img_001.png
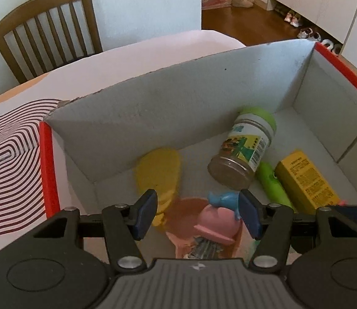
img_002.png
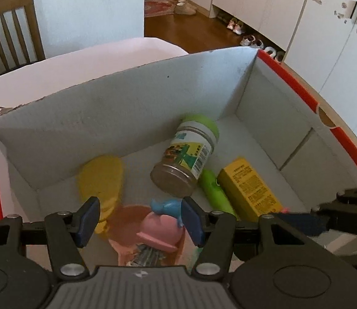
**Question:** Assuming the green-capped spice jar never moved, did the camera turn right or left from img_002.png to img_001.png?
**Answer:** Left.

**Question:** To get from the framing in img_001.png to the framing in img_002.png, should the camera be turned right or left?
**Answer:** Right.

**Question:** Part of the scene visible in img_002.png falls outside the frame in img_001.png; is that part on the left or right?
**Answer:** Right.

